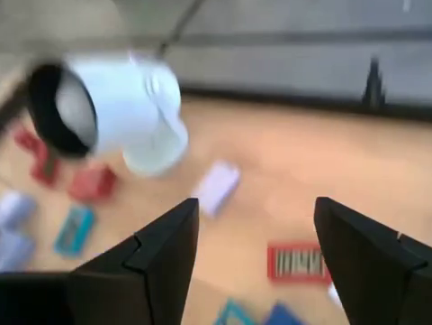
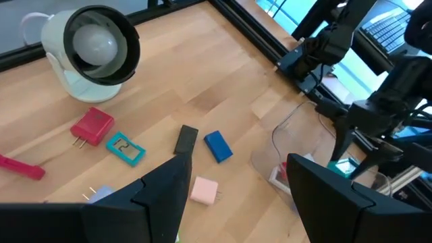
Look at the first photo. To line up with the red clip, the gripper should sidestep right.
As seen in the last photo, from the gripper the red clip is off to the left.
